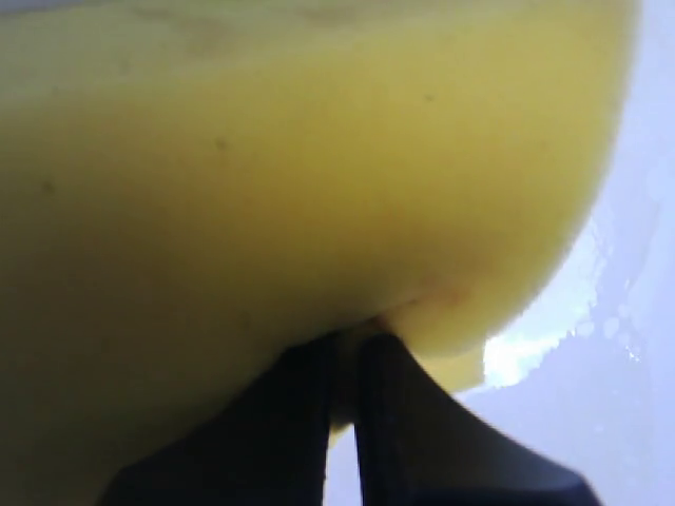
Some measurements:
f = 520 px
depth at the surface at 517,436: 180mm
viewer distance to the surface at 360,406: 89mm
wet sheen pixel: 548,342
